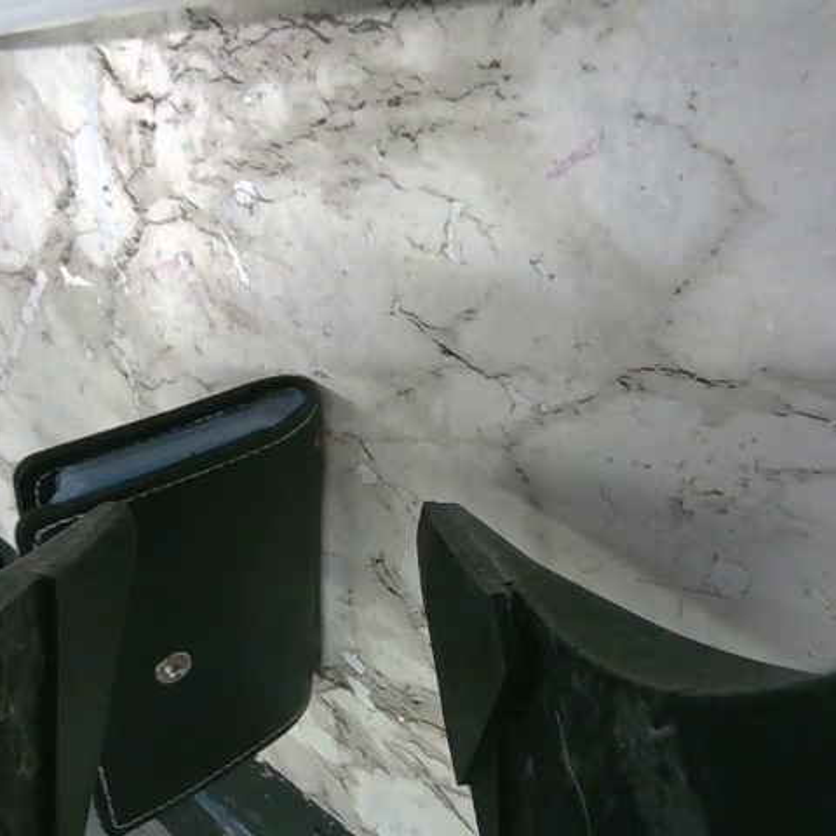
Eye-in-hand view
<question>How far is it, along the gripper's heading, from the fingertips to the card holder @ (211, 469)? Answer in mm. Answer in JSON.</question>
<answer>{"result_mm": 16}</answer>
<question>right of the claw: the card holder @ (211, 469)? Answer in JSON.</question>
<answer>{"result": false}</answer>
